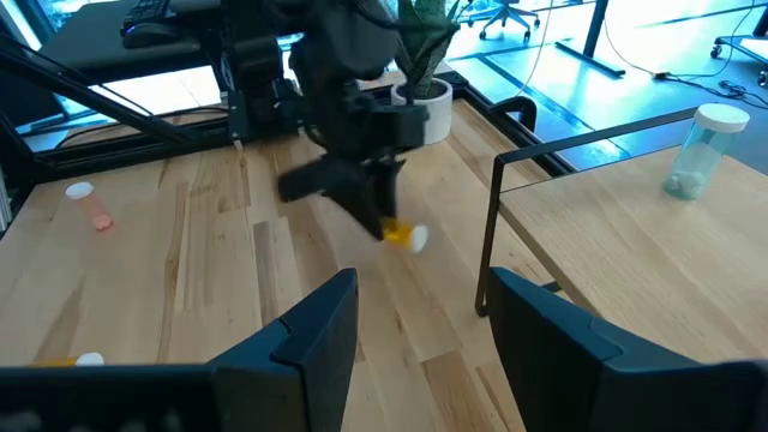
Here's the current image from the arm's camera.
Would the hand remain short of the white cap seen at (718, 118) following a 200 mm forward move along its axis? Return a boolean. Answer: False
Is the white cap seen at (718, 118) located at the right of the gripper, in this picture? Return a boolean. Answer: True
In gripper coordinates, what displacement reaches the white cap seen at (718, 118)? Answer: Right 191 mm; up 29 mm; forward 149 mm
